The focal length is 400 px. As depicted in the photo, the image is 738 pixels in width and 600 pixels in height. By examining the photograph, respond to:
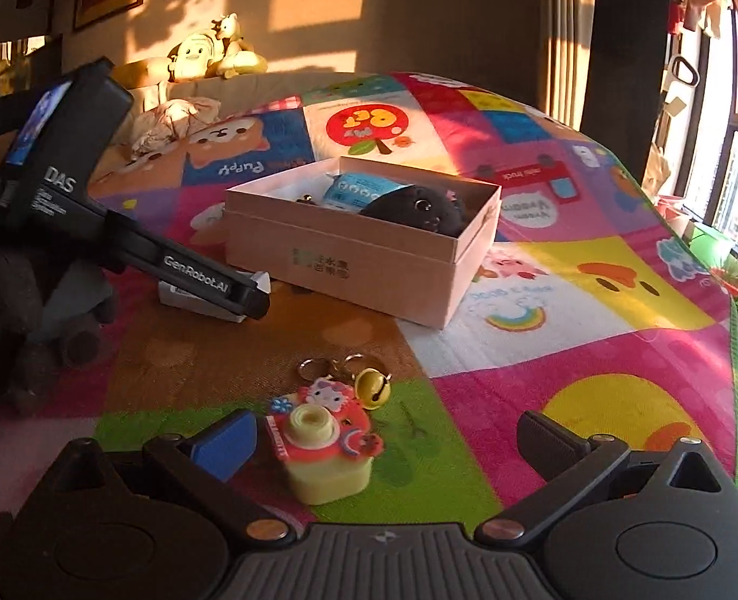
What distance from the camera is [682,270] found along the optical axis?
0.421 m

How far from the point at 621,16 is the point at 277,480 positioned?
4.428ft

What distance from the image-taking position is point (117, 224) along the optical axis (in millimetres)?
157

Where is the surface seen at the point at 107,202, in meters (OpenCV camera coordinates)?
(-0.356, -0.136, 0.449)

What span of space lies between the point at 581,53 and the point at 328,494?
1194mm

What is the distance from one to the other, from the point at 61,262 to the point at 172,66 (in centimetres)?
179.3

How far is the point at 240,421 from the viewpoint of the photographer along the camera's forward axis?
0.113 m

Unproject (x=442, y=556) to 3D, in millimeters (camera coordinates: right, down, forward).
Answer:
(10, 37, 49)

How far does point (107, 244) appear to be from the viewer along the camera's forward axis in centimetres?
15.8

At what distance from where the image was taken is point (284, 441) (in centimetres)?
15.8

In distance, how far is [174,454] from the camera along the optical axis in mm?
77

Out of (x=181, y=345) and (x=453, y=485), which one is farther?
(x=181, y=345)

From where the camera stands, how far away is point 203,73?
4.548 feet

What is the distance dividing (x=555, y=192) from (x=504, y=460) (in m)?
0.465

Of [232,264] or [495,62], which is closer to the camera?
[232,264]

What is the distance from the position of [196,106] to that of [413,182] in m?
1.156

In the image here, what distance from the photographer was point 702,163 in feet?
7.588

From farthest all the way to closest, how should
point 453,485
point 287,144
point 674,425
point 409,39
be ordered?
point 409,39 > point 287,144 > point 674,425 > point 453,485

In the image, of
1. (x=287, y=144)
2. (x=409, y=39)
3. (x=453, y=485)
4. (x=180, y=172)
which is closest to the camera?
(x=453, y=485)

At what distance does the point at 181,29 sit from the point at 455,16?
127.5cm

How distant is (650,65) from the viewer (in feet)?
2.701

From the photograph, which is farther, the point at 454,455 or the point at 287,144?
the point at 287,144

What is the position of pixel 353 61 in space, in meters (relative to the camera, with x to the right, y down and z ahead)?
(-0.066, -0.935, 1.372)
